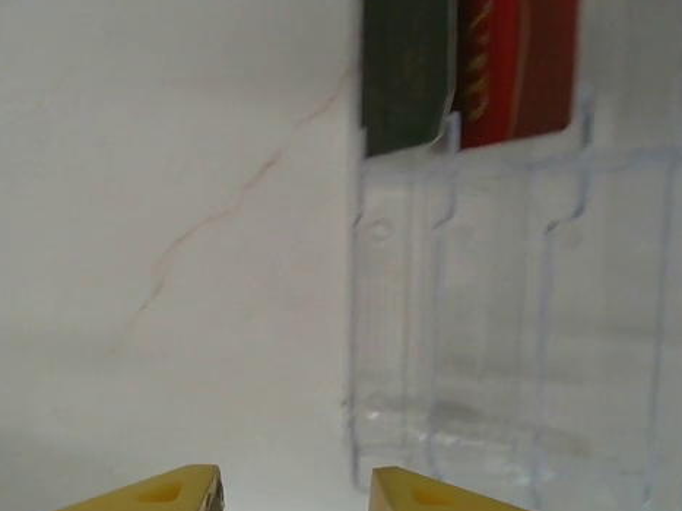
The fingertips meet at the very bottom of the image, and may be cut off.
Query: does the gripper's pointing line pass within 3 cm of the red card seen at column 523, row 40
Write 1 for yes and 0 for no.
Result: 0
Query: side-to-side offset of the dark card seen at column 408, row 40 from fingertips
Result: Right by 3.3 cm
Query: On the wrist camera, does the arm need to shift up or down to be pointed dead at the dark card seen at column 408, row 40?
Result: Up
Query: How far ahead of your fingertips is the dark card seen at column 408, row 40, counting only the way the gripper faces?
Result: Roughly 11.4 cm
Query: In the direction the fingers point, how far is the red card seen at column 523, row 40 ahead of the jaws?
Result: Roughly 7.9 cm
